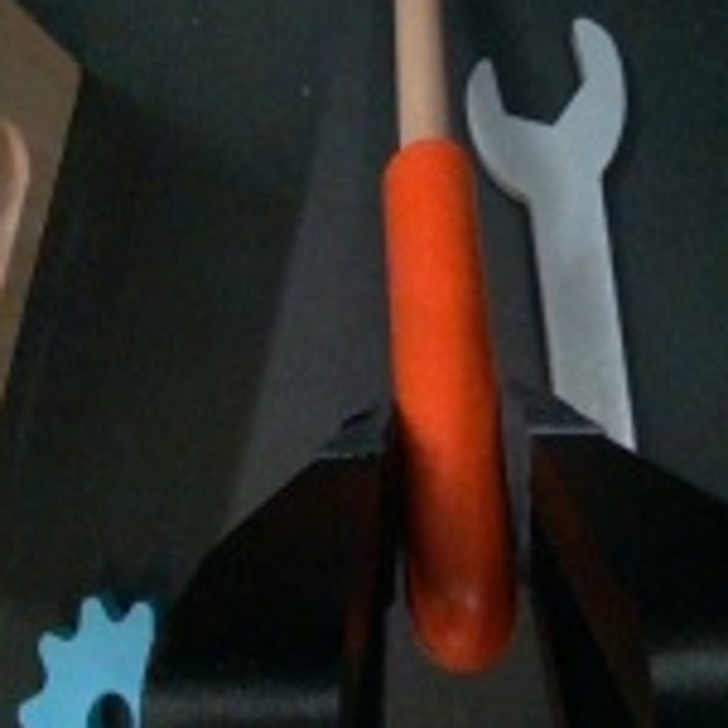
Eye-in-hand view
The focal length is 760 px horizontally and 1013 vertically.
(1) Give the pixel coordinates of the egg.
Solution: No egg in view, so I can't say.
(2) Can the camera see the grey flat open-ended wrench right now?
Solution: yep
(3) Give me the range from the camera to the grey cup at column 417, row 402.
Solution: I can't answer that: there isn't a grey cup in the photo.
